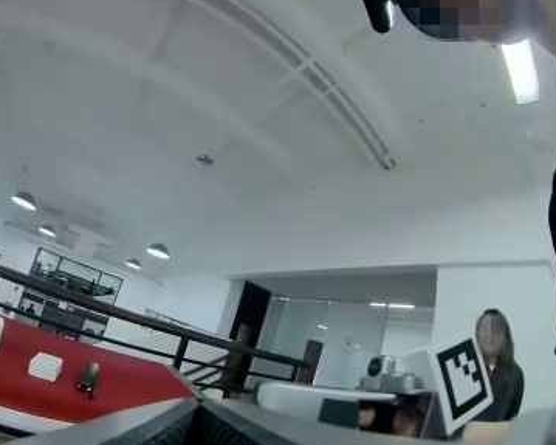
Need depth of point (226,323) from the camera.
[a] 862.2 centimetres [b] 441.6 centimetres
b
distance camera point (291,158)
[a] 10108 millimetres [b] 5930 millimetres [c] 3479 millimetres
c
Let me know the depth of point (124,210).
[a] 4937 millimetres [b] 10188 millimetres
a
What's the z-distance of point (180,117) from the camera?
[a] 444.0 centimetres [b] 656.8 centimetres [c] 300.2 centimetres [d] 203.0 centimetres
c
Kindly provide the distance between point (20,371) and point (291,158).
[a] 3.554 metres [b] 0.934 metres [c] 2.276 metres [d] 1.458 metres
a
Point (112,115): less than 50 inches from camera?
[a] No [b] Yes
a
